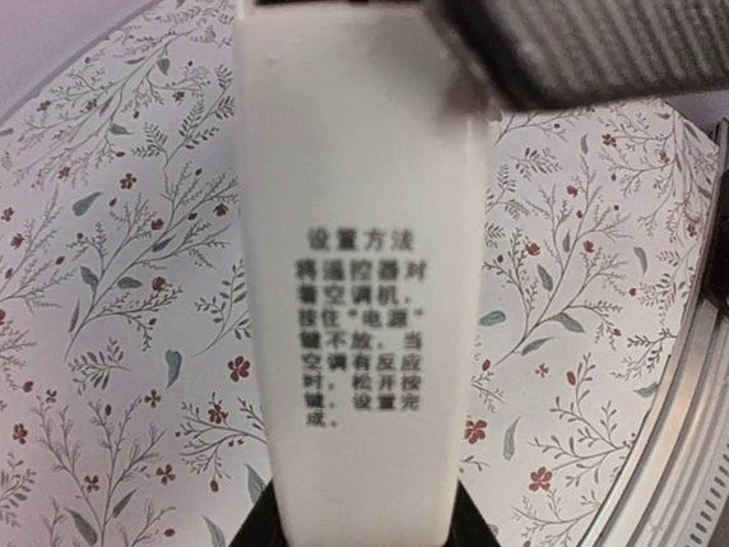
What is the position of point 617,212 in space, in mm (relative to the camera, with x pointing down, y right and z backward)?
(-57, 238, -360)

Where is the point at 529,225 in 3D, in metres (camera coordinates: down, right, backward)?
(-0.040, 0.139, -0.347)

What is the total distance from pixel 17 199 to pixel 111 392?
0.761 feet

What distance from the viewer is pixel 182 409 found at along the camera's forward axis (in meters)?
0.28

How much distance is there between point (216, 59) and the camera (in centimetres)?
40.8

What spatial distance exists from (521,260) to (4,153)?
537 millimetres

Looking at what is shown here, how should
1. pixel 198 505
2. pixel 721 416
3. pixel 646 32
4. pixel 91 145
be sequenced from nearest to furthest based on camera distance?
pixel 646 32 → pixel 198 505 → pixel 721 416 → pixel 91 145

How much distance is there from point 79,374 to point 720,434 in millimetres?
538

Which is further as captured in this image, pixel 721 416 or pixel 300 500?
pixel 721 416

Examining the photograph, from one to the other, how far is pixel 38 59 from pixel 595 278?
26.03 inches

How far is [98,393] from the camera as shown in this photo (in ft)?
0.90

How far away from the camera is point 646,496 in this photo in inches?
10.29

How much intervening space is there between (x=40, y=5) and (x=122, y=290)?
0.38 metres

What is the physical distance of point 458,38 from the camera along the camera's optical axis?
0.03m

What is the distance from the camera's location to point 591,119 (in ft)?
1.33

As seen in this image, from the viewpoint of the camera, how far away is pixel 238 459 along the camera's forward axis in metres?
0.27

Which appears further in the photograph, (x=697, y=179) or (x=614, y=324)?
(x=697, y=179)

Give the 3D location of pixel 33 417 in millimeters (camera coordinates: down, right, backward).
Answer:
(114, -258, -260)

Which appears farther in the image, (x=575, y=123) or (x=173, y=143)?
(x=575, y=123)

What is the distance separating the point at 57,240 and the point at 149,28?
0.968 ft

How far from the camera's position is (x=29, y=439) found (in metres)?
0.25

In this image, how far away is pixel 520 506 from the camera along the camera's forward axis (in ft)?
0.85

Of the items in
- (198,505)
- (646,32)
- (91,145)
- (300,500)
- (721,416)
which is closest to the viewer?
(646,32)
